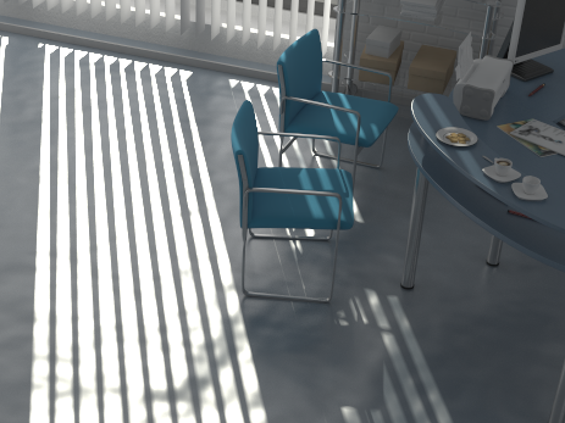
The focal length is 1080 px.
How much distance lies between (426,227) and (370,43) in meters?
1.25

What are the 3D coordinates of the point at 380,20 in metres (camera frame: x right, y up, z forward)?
(0.57, 1.11, 6.39)

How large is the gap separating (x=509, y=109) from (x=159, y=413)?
204cm

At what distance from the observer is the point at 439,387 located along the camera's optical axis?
428 cm

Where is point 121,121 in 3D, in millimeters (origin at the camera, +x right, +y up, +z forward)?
(-896, 499, 6161)

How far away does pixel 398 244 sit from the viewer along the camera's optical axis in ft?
17.1

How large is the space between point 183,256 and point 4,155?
4.36 feet

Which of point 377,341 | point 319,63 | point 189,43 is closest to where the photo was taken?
point 377,341

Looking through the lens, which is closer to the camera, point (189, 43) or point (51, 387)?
point (51, 387)

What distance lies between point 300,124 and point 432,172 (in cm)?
126

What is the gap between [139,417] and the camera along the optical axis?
13.2ft

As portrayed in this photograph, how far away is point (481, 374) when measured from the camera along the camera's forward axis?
4359mm

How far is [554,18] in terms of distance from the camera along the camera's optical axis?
505 cm

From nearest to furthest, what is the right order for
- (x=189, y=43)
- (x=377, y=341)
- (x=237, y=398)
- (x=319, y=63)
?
(x=237, y=398)
(x=377, y=341)
(x=319, y=63)
(x=189, y=43)

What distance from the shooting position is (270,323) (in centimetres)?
459

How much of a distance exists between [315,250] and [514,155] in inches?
44.9

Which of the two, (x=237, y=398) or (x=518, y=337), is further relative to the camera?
(x=518, y=337)

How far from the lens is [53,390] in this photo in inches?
163

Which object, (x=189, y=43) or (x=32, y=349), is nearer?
(x=32, y=349)

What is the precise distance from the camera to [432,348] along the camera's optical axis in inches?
177

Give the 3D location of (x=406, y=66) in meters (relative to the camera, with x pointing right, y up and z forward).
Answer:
(0.72, 0.84, 6.33)

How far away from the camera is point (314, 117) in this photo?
5427 millimetres

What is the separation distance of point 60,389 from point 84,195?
1490mm
